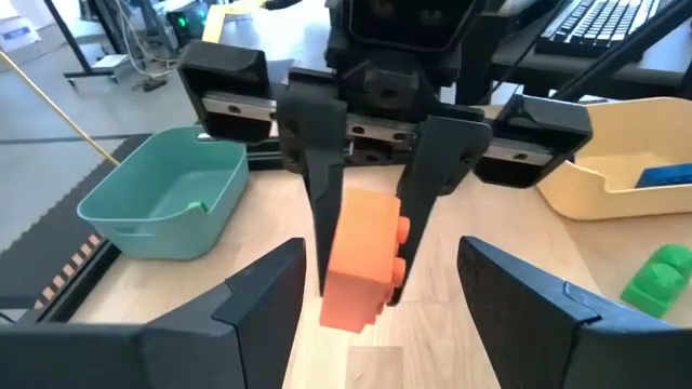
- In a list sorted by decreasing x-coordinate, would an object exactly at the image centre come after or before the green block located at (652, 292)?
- After.
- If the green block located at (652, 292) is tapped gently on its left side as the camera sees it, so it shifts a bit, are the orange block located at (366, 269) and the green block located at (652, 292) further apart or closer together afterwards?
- Further apart.
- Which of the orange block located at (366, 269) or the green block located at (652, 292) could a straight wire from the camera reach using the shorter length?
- The orange block.
